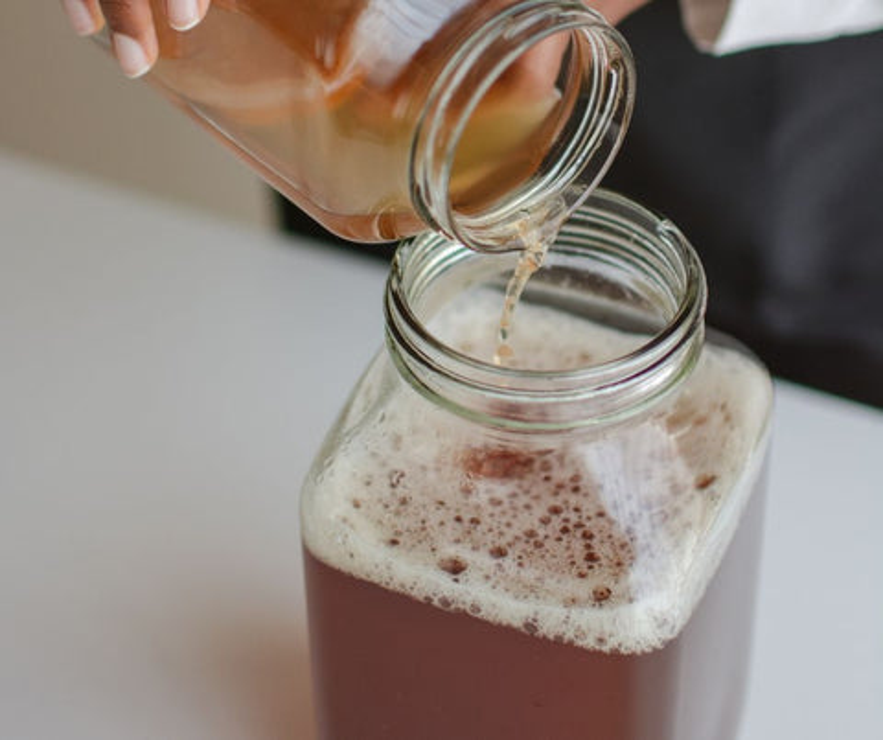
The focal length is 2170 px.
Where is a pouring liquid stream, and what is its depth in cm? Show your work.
Pixel: (517, 288)
Opposite edges: (497, 365), (538, 229)
Apparent span = sqrt((538 - 497)^2 + (365 - 229)^2) = 142 px
Actual span: about 4.7 cm
Depth = focal length * actual span / apparent span = 2170 * 4.7 / 142 = 71.8 cm
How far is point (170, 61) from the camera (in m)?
0.710
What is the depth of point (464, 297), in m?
0.791
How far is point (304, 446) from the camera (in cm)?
94.7
